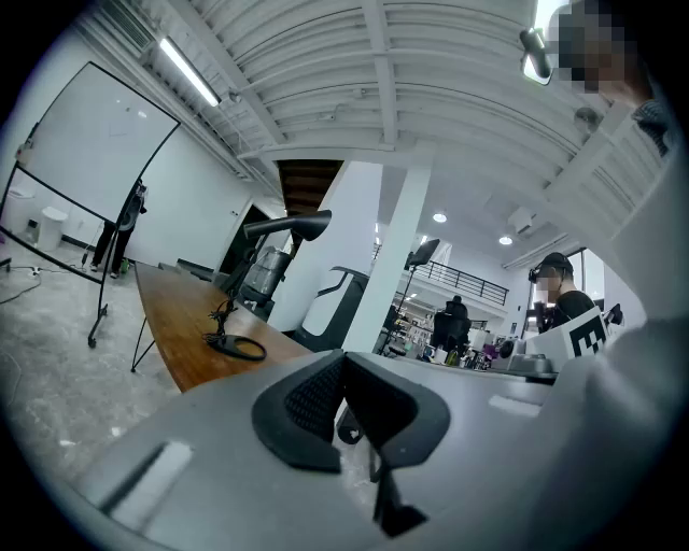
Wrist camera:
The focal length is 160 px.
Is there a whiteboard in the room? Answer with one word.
Yes

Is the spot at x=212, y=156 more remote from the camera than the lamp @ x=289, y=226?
yes

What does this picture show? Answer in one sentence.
It shows a wide-angle view of an open workshop or office with a black gripper in front, a wooden table, a whiteboard and several people.

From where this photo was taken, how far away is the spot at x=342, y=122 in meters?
1.60 m

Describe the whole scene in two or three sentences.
This is a fisheye view of a bright, white-walled workspace with an exposed beam ceiling and a concrete floor. A black gripper is in the foreground over a grey surface, with a wooden table holding a black object with a long arm just beyond it. A whiteboard on a wheeled stand is on the left with someone partly hidden behind it, and on the right there are more people and a cluttered work area.

